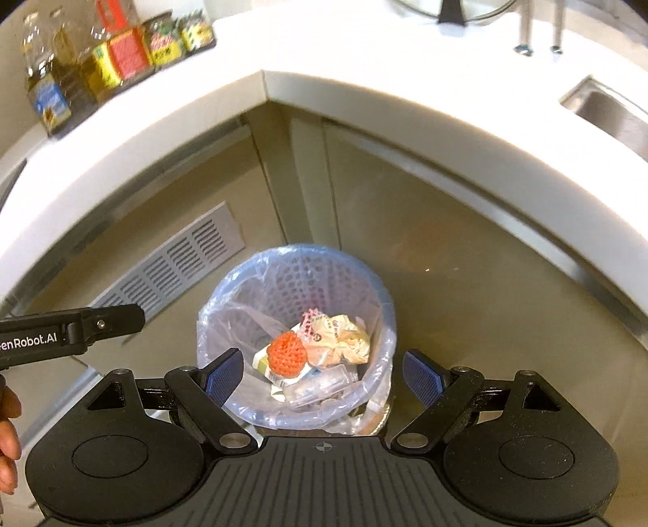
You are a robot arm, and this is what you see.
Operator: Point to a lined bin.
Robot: (376, 292)
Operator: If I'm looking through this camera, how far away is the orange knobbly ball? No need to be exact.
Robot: 16 inches
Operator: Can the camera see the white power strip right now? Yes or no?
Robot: no
